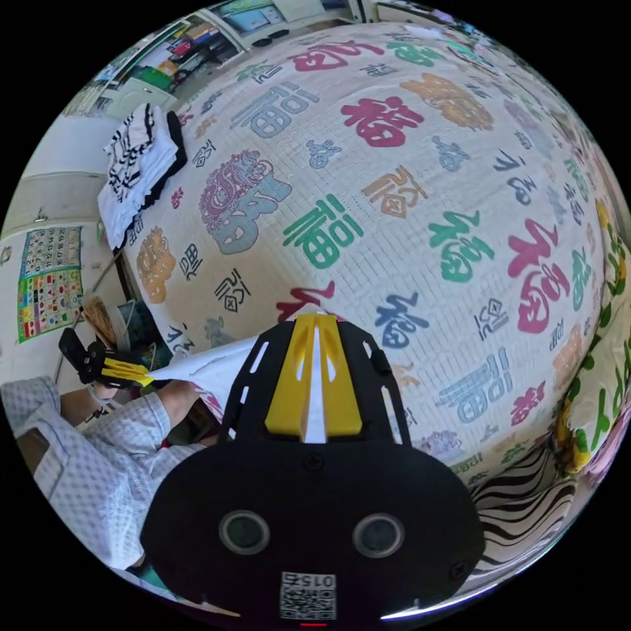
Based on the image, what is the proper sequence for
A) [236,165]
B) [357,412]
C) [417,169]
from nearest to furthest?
[357,412], [417,169], [236,165]

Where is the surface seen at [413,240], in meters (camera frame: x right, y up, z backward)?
(0.136, 0.114, -0.226)

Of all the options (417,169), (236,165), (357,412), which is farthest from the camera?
(236,165)

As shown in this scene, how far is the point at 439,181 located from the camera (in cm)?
19.1

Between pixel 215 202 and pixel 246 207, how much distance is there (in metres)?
0.08

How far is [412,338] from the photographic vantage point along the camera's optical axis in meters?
0.26

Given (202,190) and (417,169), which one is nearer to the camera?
(417,169)

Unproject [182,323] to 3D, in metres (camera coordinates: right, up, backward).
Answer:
(-0.320, -0.006, -0.372)

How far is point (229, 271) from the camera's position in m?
0.30

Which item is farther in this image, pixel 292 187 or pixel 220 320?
pixel 220 320

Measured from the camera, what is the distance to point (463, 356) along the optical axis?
247mm

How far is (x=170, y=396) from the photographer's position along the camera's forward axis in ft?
1.61

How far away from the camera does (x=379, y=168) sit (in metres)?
0.21

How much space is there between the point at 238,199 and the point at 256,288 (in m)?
0.16

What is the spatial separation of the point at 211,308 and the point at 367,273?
298 millimetres

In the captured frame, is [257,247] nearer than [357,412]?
No

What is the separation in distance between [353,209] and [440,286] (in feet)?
0.55

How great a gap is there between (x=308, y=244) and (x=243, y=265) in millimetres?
120

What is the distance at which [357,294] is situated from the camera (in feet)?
0.86

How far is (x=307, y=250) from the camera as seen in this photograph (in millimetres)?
265

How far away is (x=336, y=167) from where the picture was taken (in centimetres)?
22.3

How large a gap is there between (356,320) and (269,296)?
147mm

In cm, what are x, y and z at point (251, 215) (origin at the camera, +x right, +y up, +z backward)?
(-11.0, 17.6, -27.0)
